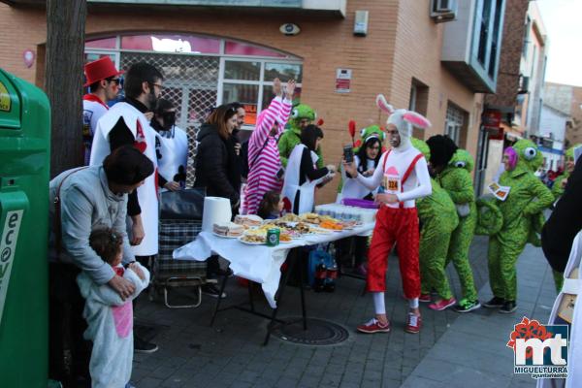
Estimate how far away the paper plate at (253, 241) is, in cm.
418.0
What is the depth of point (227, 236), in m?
4.36
